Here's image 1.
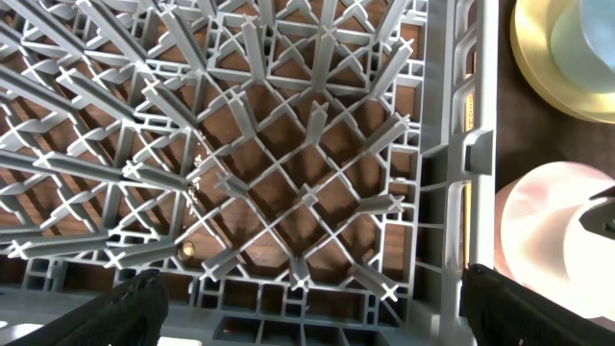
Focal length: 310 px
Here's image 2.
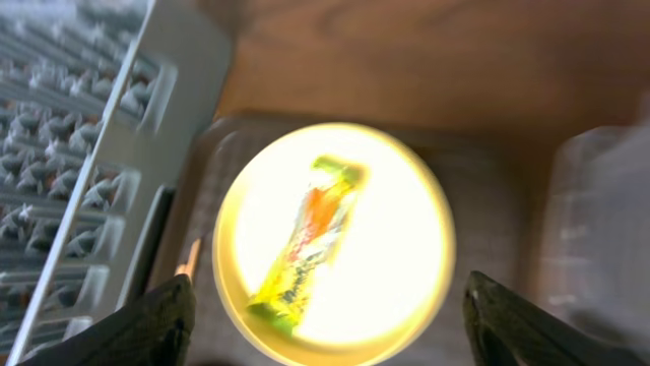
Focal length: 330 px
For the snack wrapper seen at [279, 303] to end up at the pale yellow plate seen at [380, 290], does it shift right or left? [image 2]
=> right
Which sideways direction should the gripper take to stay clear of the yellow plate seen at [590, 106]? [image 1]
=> left
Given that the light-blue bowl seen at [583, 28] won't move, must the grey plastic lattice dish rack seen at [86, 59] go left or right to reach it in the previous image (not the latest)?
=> right
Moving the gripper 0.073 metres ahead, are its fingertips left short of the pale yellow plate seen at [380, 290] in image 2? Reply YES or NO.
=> YES
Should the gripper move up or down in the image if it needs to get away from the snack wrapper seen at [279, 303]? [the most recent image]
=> up
